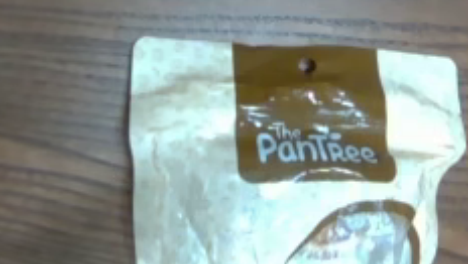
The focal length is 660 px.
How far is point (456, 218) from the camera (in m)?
0.32
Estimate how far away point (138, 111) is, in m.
0.28
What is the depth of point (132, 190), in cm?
28.5
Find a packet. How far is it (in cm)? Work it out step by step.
Position in the image: (295, 142)
Endpoints: (136, 239), (436, 239)
Span in pixels = 436 − 136 = 300 px
Actual span ≈ 14.1 cm
Distance from the camera = focal length × actual span / span in pixels = 660 × 14.1 / 300 = 31.0 cm
